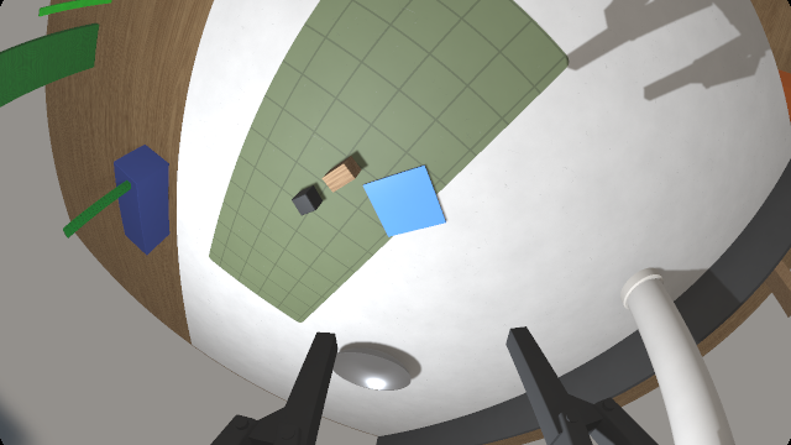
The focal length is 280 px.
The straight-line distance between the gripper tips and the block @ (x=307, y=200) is 284 mm.
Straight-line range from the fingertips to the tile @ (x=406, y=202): 257 mm.
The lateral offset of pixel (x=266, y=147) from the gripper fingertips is 190 mm to the left.
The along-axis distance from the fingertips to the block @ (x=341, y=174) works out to 235 mm.
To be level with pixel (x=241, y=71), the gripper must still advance 251 mm.
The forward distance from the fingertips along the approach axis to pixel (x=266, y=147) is 274 mm.
